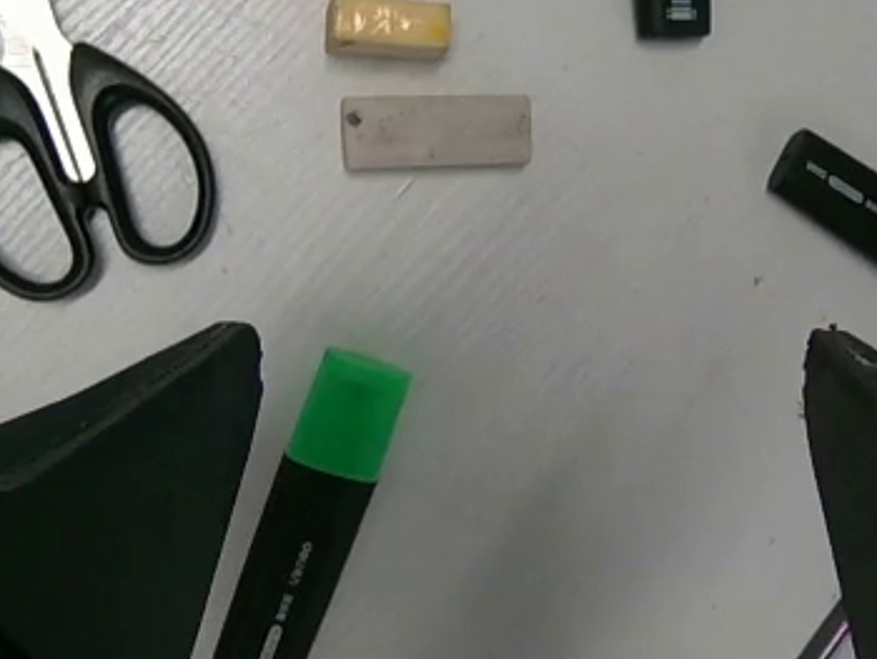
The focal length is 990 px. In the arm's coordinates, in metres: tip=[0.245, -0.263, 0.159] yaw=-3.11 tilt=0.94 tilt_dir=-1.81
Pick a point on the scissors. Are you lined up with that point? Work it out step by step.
Scissors: at (43, 119)
Spot straight below the gripper: (377, 300)
Error right in the image ≈ -0.089 m
Error up in the image ≈ 0.049 m
Image right, in the arm's axes = (cos(yaw), sin(yaw)) = (cos(-3.11), sin(-3.11)) = (-1.000, -0.032)
Image up, in the arm's axes = (-sin(yaw), cos(yaw)) = (0.032, -1.000)
Move = error right · image right + error up · image up = -0.089 · (-1.000, -0.032) + 0.049 · (0.032, -1.000) = (0.091, -0.046) m
Goal = tip + move = (0.245, -0.263) + (0.091, -0.046) = (0.336, -0.309) m
Length of the move = √(0.091² + (-0.046)²) = 0.102 m
Lined up (within 0.02 m)? 0.102 ≥ 0.02, so no
